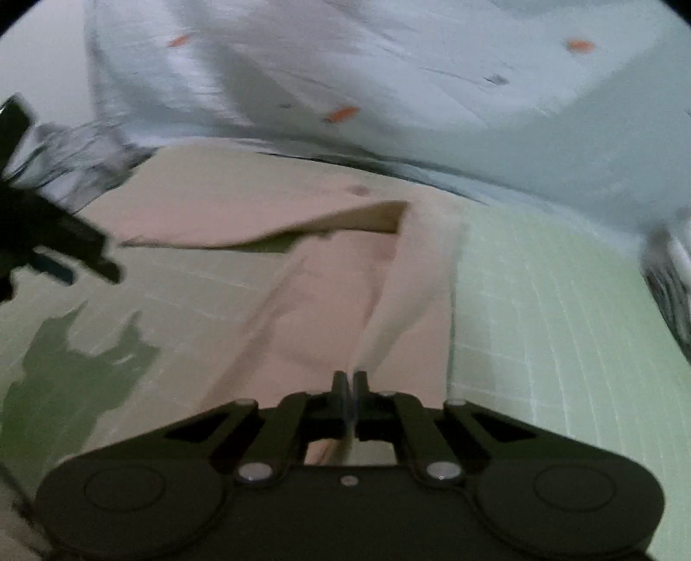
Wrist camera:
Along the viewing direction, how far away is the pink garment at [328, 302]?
about 287 millimetres
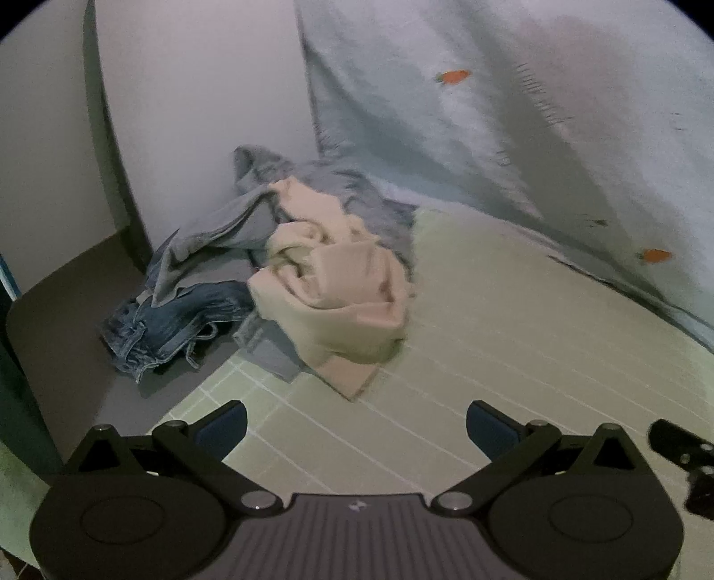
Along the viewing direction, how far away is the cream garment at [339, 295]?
about 317 millimetres
